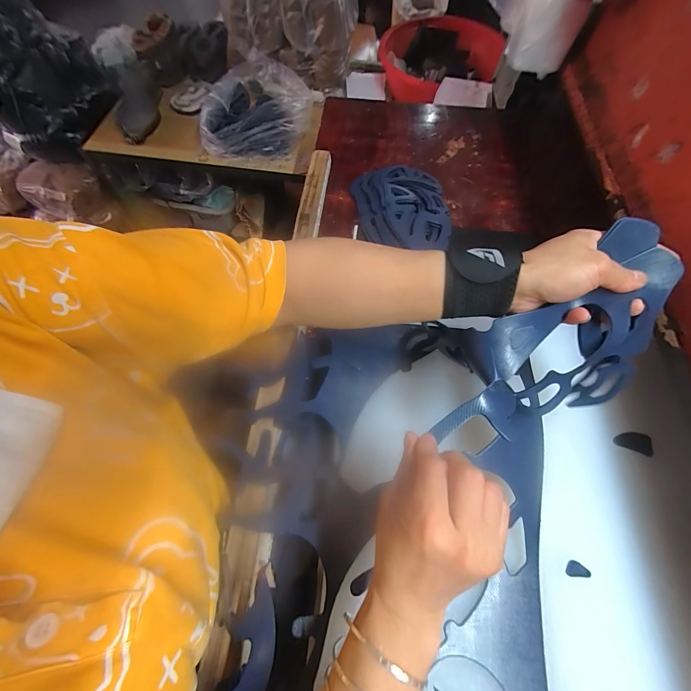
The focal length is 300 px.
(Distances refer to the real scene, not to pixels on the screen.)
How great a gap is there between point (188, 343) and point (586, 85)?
2.264 feet

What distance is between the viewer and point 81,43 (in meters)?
0.91

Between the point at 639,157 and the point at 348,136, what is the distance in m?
0.48

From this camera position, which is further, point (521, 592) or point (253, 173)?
point (253, 173)

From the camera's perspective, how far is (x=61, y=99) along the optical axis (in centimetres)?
89.2

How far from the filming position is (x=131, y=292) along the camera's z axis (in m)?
0.18

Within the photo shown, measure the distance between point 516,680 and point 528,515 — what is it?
127 millimetres

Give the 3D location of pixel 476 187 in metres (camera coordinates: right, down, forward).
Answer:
(0.247, -0.298, 0.561)

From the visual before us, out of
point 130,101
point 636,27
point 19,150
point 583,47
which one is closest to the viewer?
point 636,27

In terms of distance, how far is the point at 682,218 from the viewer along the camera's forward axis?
32.9 cm

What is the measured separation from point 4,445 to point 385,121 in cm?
77.4

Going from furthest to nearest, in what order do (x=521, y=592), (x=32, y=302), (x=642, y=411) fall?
(x=642, y=411) → (x=521, y=592) → (x=32, y=302)

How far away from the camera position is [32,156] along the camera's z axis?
3.083 feet

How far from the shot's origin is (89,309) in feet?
0.57

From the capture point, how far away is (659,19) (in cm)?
37.5

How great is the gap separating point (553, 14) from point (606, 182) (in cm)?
28.8

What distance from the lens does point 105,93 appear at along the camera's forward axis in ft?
3.33

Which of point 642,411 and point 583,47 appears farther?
point 583,47

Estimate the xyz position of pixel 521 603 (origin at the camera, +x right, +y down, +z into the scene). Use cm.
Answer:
(15.8, 23.2, 26.7)

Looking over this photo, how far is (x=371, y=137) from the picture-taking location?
61.1cm

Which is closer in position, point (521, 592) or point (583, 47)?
point (521, 592)

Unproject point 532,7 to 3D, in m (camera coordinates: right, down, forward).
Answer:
(0.288, -0.521, 0.459)

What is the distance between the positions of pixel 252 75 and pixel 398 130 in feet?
1.92
